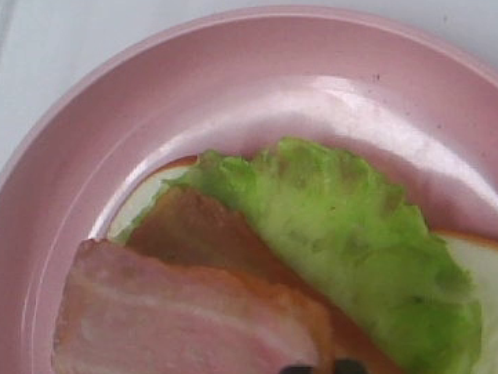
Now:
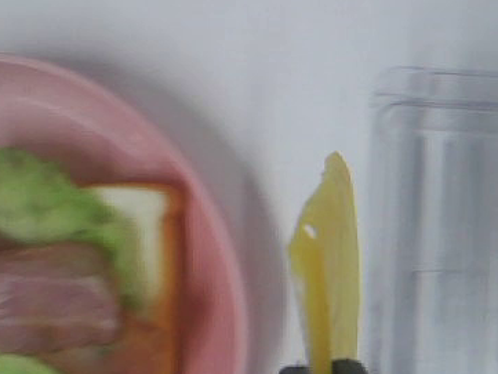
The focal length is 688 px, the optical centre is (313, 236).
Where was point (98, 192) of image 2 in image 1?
[456, 246]
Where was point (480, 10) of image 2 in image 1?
out of view
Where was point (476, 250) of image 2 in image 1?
out of view
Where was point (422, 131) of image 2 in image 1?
out of view
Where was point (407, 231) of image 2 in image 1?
out of view
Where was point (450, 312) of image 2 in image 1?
out of view
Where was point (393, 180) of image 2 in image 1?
out of view
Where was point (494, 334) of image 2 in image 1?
out of view
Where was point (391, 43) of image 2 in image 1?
out of view
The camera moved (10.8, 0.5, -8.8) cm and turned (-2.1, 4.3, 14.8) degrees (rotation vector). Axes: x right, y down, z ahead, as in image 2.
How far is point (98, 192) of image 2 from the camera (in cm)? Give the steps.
Match in image 1: (456, 246)
Lens distortion: small
Corrected for the turn = (456, 246) rotated by (2.1, -4.3, -14.8) degrees = (398, 191)
Shift in x = 398 - 98 = 300 px
Pixels from centre = 398 - 313 = 85 px
Depth = (focal length * move right - pixels from centre * move ahead) / shift = (688 * 10.8 - 85 * (-8.8)) / 300 = (7430.4 - (-748)) / 300 = 8178.4 / 300 = 27.3 cm
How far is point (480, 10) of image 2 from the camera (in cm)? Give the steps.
Match in image 1: out of view, so can't triangulate
Depth: about 27.5 cm
